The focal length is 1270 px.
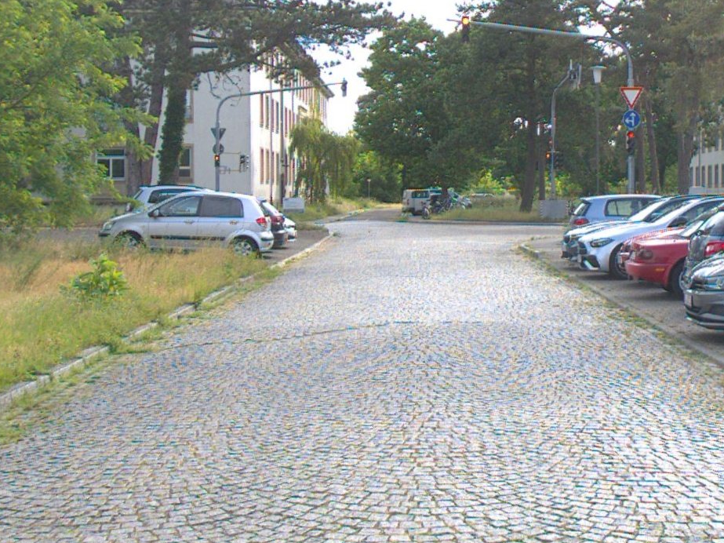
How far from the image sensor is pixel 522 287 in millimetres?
20974

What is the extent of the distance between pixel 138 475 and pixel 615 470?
264cm

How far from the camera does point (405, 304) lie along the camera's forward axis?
681 inches

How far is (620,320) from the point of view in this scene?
16153 millimetres

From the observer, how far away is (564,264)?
27844mm

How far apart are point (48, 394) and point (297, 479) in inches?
177

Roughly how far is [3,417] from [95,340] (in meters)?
3.40

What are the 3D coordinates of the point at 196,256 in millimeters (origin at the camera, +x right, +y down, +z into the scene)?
(-3204, -289, 25071)

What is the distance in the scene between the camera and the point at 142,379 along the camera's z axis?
36.3 feet

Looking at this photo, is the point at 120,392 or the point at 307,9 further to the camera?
the point at 307,9

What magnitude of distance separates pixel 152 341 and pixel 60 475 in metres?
6.82

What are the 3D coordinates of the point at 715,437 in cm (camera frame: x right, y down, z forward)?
(228, 102, 807)

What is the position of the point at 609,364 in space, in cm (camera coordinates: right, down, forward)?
(227, 82, 1151)

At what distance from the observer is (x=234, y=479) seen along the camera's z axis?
22.9 feet

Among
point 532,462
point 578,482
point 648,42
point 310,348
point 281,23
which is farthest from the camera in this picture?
point 648,42

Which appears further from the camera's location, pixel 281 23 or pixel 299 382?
pixel 281 23

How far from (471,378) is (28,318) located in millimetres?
5023

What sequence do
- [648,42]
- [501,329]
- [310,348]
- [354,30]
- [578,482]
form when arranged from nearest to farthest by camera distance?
1. [578,482]
2. [310,348]
3. [501,329]
4. [354,30]
5. [648,42]

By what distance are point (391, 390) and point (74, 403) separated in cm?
245

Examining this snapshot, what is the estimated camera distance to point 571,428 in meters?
8.23

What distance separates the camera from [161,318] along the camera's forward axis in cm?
1553

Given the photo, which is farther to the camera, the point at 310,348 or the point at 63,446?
the point at 310,348

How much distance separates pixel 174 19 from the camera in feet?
149
